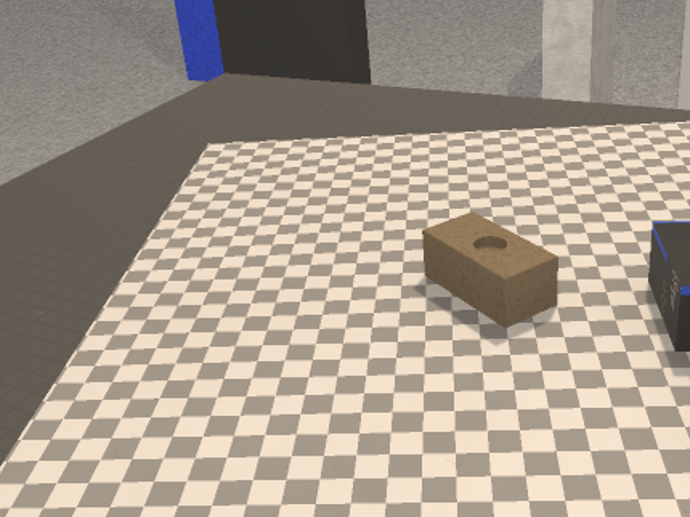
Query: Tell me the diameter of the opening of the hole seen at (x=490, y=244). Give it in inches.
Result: Approximately 0.6 inches.
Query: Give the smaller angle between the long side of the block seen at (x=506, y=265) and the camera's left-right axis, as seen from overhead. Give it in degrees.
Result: Approximately 59 deg.
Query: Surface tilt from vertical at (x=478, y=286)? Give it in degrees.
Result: Approximately 0 deg.
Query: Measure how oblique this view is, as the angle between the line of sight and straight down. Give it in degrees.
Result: Approximately 62 deg.
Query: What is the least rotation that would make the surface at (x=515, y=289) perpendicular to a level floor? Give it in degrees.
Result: Approximately 0 deg.
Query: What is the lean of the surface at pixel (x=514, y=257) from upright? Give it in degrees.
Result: Approximately 89 deg.
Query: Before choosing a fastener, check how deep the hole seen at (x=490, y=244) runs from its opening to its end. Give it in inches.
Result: Approximately 0.2 inches.
